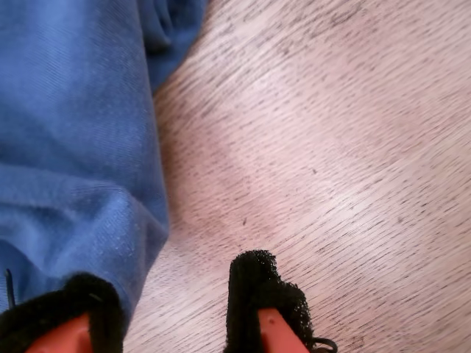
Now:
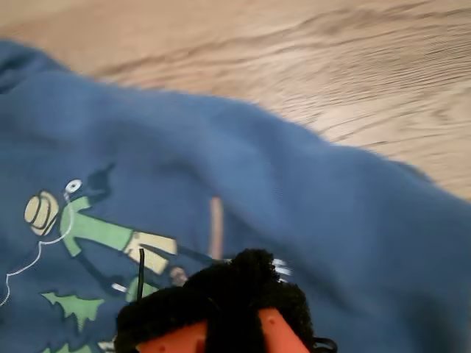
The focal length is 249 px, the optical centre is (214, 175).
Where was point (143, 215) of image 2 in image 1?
out of view
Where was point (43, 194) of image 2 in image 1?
out of view
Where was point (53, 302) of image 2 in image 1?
out of view
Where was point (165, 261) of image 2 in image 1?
out of view
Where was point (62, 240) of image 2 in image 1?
out of view
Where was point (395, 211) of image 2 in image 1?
out of view
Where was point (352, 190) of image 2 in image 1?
out of view
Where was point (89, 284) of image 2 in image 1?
out of view
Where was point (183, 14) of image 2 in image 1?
out of view
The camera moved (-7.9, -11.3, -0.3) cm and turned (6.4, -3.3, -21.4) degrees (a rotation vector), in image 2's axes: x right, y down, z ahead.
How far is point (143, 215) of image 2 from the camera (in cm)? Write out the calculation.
Same point in image 1: out of view, so can't triangulate
Depth ~ 15.7 cm
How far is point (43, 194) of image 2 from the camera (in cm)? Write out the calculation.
Same point in image 1: out of view, so can't triangulate
Depth ~ 16.8 cm
